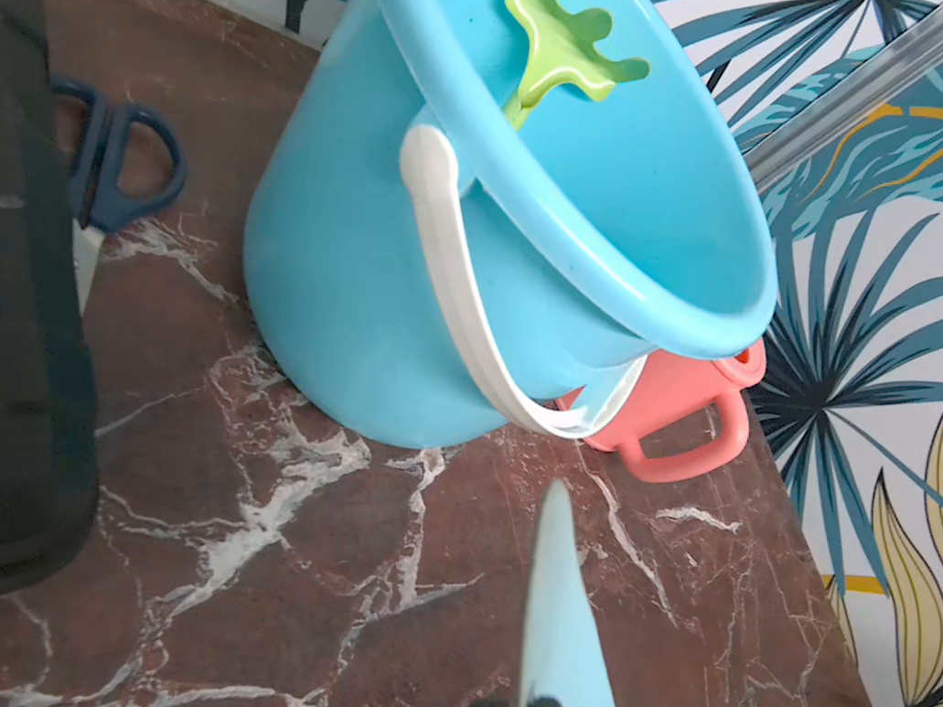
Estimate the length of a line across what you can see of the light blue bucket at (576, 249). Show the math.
True span ≈ 23.5 cm
Edges: (244, 262), (670, 33)
Span in pixels = √((670 - 244)² + (262 - 33)²) = 484 px
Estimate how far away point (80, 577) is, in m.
0.214
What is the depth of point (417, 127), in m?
0.157
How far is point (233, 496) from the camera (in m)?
0.260
